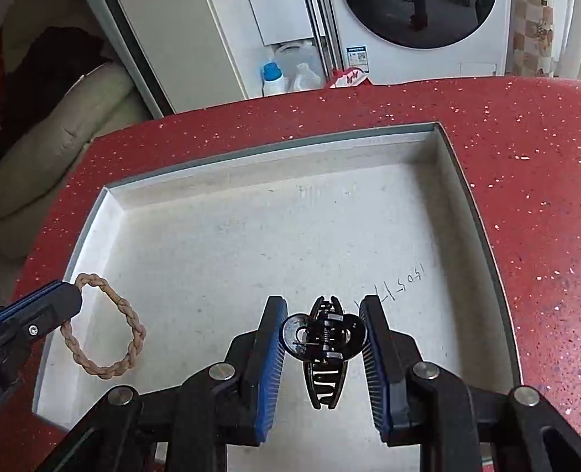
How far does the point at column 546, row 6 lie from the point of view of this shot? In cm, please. 69.5
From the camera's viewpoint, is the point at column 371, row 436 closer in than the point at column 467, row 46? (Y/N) Y
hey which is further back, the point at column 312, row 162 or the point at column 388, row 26 point at column 388, row 26
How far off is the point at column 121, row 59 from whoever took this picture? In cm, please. 86.6
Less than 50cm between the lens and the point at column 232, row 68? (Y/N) N
